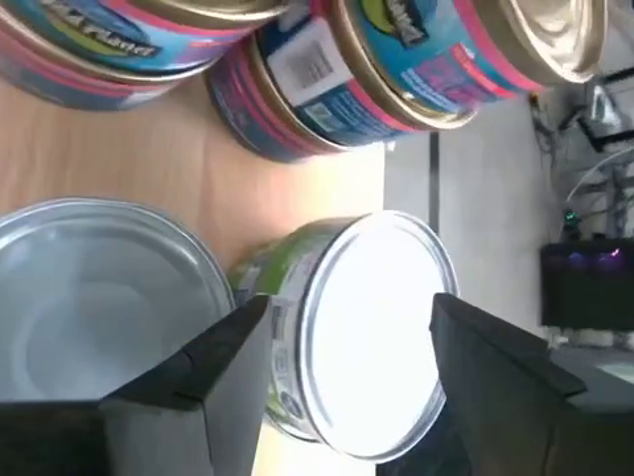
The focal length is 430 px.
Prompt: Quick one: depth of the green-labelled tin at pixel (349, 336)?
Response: Depth: 14.1 centimeters.

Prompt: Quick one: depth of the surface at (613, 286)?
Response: Depth: 211.0 centimeters.

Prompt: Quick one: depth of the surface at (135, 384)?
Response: Depth: 6.3 centimeters.

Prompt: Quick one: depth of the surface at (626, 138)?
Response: Depth: 251.0 centimeters.

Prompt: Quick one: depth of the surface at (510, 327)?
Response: Depth: 8.4 centimeters.

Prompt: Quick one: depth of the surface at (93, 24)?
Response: Depth: 9.8 centimeters.

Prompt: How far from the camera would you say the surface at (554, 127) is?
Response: That's 262.0 centimeters.

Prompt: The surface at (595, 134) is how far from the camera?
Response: The surface at (595, 134) sits about 264.8 centimeters away.

